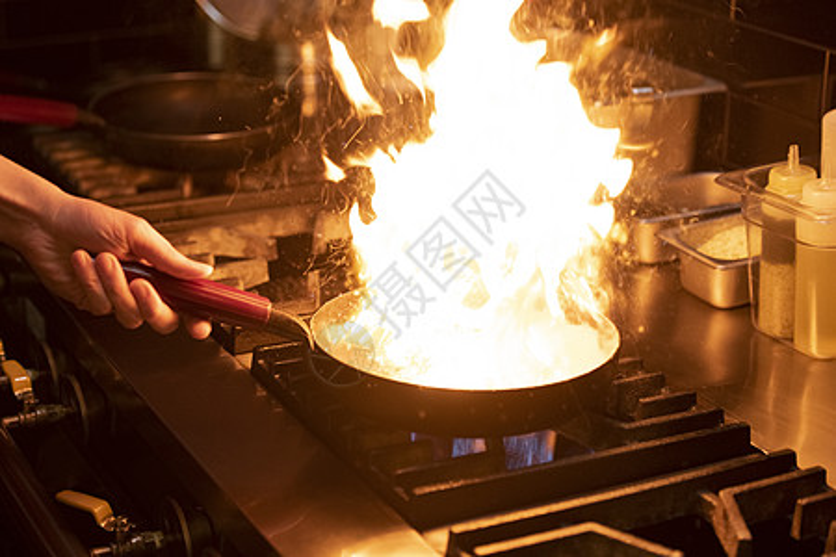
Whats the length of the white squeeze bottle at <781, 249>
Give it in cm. Somewhere around 18.9 cm.
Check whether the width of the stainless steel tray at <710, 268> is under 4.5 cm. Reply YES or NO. NO
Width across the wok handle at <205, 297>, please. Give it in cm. Probably around 3.4 cm.
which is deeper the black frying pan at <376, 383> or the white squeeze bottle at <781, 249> The white squeeze bottle is further.
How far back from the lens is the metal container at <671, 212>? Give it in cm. Somewhere near 205.4 cm.
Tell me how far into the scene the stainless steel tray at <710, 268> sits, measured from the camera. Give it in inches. About 75.0 in from the camera.
